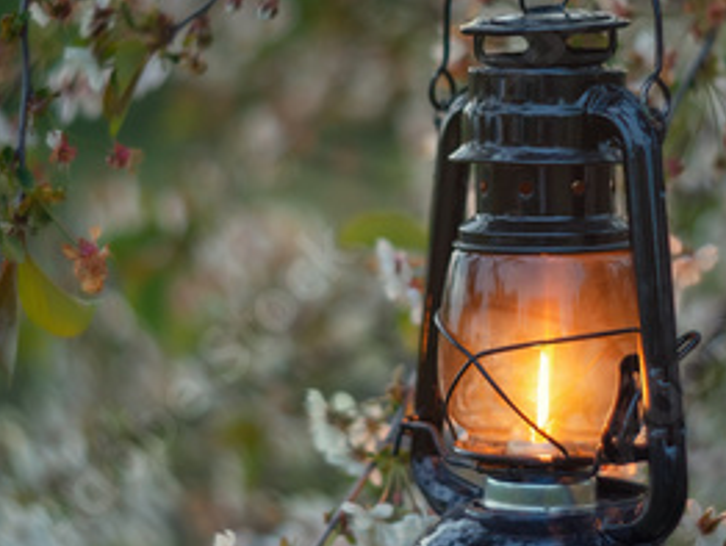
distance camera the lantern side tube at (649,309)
around 78.6cm
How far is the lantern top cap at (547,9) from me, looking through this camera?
around 83.3cm
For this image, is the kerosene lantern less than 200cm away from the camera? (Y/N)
Y
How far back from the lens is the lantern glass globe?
around 81.8cm
